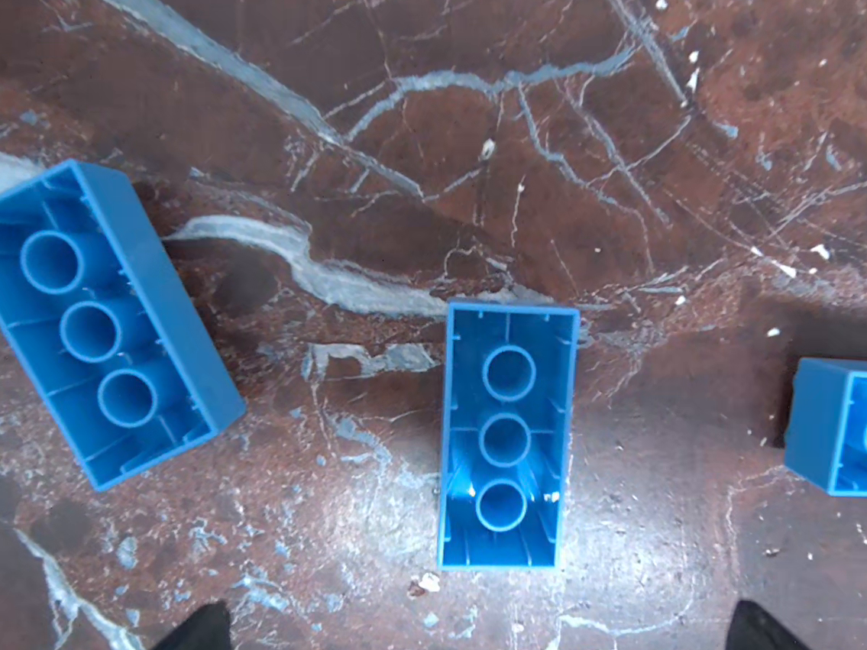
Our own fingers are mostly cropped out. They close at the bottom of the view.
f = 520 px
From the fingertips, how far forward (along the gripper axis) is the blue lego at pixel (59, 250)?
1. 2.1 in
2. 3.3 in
1
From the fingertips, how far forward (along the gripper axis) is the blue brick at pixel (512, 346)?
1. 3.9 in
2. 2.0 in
2
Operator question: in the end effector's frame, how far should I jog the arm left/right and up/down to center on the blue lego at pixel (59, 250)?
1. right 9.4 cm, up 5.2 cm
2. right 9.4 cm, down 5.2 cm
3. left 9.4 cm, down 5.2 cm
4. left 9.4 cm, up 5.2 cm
4
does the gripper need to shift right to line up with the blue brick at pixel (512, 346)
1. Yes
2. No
1
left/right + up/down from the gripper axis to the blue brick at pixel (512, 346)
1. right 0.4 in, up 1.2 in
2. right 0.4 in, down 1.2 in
1
